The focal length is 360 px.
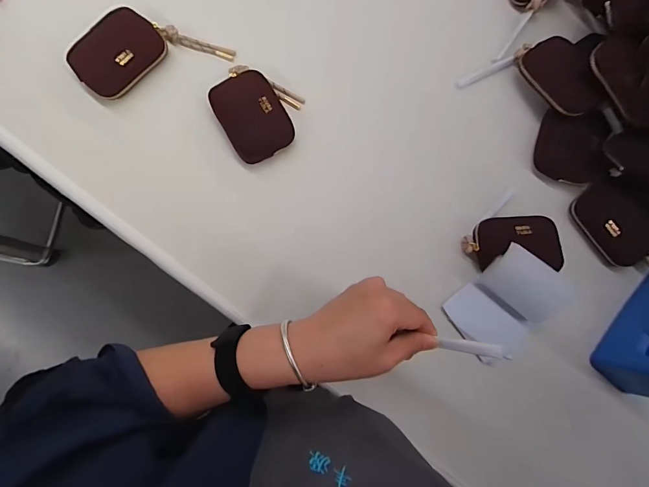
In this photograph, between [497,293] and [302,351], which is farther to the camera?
[497,293]

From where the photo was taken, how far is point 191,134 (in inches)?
18.66

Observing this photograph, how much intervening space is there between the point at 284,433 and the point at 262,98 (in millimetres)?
392

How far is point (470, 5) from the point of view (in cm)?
55.8

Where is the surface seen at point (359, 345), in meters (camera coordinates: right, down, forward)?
(0.027, 0.079, 0.278)

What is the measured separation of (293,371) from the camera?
0.284 meters

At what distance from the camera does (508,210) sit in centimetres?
49.5

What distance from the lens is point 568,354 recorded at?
48.1cm

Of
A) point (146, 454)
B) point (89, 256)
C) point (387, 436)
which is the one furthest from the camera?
point (89, 256)

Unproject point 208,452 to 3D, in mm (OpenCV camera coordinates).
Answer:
(-85, 152, 262)

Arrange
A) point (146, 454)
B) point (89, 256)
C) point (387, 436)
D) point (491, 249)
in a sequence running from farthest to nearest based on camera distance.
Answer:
point (89, 256)
point (491, 249)
point (387, 436)
point (146, 454)

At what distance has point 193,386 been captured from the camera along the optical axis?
12.16 inches

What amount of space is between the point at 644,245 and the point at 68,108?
2.663 feet

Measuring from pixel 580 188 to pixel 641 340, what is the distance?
0.698 ft

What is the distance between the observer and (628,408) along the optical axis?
476 mm

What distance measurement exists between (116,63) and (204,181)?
7.45 inches

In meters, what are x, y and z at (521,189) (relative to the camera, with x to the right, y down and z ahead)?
(0.272, -0.075, 0.497)

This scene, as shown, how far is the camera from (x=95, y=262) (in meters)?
1.249

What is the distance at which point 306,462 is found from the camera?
272mm

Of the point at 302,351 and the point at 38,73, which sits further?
the point at 38,73

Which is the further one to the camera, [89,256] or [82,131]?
[89,256]

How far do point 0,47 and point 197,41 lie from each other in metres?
0.263

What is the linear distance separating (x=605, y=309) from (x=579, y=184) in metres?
0.179
